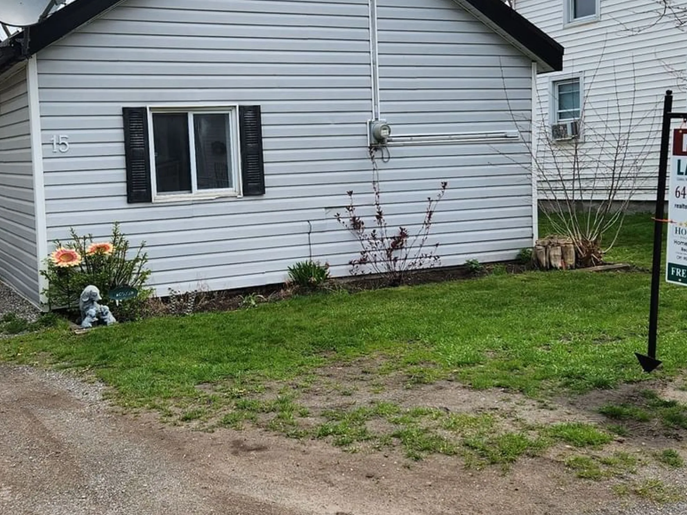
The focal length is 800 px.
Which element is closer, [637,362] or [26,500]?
[26,500]

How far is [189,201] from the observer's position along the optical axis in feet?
30.4

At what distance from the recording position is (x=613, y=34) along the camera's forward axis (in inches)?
719

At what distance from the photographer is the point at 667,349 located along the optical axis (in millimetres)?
6781

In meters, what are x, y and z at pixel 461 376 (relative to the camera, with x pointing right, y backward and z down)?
(0.87, -6.13, 0.89)

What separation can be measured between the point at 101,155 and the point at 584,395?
5.74 m

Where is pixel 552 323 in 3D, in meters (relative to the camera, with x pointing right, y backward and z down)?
(1.99, -7.88, 0.62)

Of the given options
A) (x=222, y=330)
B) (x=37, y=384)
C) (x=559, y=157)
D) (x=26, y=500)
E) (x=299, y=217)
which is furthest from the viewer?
(x=559, y=157)

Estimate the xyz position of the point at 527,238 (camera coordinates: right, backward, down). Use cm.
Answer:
(267, -1197, -30)

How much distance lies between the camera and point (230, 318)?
8.44m

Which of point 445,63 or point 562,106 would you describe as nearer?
point 445,63

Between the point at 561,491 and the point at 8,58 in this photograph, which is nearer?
the point at 561,491

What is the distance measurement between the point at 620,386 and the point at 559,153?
46.7 ft

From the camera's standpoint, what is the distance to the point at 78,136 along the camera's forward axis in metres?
8.60

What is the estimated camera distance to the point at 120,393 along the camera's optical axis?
5868mm

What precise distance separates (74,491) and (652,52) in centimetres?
1652

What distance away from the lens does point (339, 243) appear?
34.1 ft

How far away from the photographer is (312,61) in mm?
9998

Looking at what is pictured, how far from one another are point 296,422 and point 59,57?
5.38 metres

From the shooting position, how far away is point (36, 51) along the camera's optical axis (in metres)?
8.03

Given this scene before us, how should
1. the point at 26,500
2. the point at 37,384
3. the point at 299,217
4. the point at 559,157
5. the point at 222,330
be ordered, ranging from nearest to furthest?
the point at 26,500 < the point at 37,384 < the point at 222,330 < the point at 299,217 < the point at 559,157

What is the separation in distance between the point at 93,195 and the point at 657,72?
1325 cm

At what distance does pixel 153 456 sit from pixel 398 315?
4188 mm
